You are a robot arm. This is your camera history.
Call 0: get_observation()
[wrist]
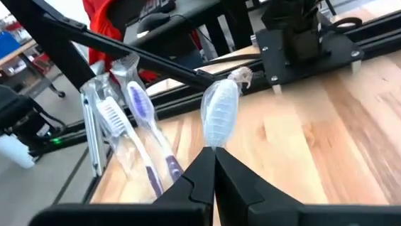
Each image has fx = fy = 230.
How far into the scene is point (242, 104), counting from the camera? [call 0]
377 mm
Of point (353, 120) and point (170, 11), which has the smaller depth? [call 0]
point (353, 120)
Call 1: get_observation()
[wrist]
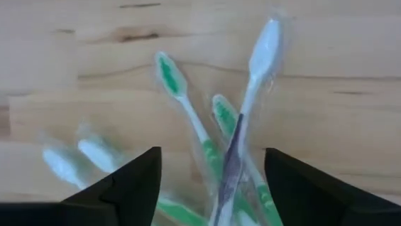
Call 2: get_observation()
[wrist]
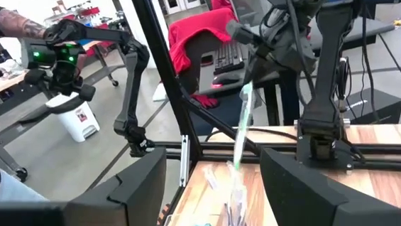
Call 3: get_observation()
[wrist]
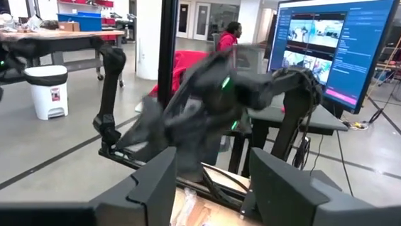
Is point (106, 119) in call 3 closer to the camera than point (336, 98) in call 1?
no
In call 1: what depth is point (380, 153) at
146 mm
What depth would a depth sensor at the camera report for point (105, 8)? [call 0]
1255 mm
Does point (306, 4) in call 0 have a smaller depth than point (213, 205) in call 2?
yes
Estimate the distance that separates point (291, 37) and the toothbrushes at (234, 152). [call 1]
83 mm
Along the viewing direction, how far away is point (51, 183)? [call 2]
2235 mm
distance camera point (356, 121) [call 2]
1667 mm
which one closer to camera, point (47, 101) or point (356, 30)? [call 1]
point (356, 30)
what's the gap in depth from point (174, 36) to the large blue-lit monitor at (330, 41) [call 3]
359 mm
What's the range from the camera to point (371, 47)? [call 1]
140 mm
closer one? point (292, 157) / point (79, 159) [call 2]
point (292, 157)
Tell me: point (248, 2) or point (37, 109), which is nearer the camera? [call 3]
point (37, 109)
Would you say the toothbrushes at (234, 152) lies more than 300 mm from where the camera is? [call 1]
no
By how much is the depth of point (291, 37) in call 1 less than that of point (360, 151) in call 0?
91 mm
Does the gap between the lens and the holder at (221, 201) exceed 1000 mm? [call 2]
no
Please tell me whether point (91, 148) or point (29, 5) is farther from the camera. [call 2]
point (29, 5)
